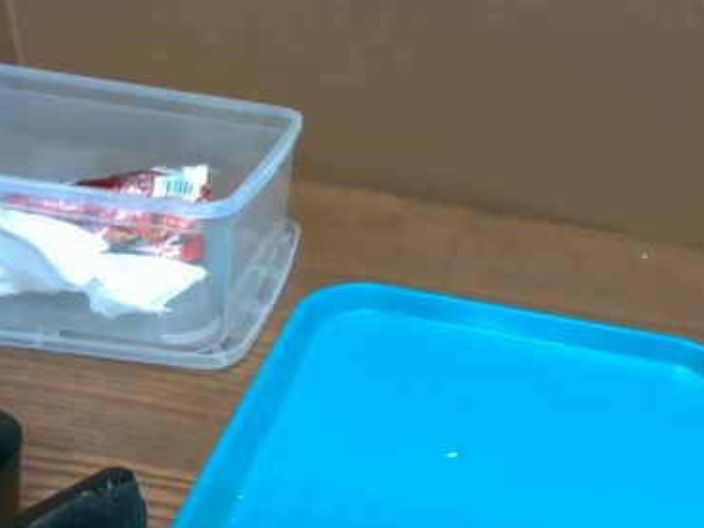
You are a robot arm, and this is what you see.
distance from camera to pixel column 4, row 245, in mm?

361 mm

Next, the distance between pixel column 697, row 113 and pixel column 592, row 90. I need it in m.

0.097 m

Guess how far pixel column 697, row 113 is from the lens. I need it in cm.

51.6 cm

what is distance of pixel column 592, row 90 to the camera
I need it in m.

0.528 m

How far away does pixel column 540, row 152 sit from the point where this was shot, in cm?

56.3 cm

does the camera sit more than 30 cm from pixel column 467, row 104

yes

